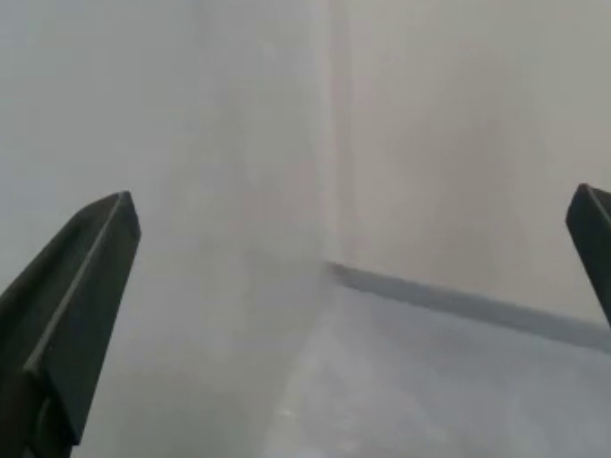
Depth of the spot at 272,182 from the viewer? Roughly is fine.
26 in
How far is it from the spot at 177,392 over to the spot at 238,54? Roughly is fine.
13 in
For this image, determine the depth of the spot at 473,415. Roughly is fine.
33 in
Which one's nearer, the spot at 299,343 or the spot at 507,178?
The spot at 507,178
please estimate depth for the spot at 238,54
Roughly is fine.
22 in
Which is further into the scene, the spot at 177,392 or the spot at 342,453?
The spot at 342,453
